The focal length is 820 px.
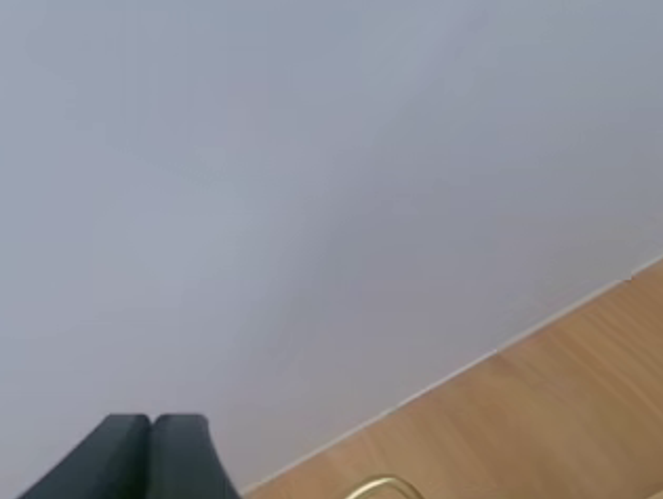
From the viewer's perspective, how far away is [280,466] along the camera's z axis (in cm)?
56.5

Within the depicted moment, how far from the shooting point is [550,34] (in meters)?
0.45

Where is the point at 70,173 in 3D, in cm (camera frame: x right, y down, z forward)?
(-12.4, -3.6, 37.7)

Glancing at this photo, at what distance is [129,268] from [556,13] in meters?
0.26

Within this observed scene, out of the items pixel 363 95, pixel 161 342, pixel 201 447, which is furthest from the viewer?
pixel 161 342

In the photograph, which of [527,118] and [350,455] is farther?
[350,455]

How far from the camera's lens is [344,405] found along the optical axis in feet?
1.82

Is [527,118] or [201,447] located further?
[527,118]

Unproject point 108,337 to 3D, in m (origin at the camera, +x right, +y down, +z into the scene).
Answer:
(-0.123, 0.049, 0.441)

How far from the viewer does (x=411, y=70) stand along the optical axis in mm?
426

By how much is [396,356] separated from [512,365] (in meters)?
0.09

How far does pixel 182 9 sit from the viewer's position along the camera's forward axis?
35.6cm

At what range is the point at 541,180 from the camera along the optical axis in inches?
20.05

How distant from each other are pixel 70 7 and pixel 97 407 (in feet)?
0.78

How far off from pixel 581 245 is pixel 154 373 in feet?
0.96

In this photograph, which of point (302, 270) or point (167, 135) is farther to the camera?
point (302, 270)

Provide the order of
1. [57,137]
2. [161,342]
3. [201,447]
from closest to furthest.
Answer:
1. [201,447]
2. [57,137]
3. [161,342]

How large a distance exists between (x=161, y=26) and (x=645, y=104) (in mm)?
304

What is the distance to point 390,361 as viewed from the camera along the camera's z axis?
0.55 m

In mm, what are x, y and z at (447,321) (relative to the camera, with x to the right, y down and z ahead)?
(74, 47, 548)

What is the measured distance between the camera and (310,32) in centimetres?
39.0

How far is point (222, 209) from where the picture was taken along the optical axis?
16.72 inches

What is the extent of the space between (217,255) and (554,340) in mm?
261
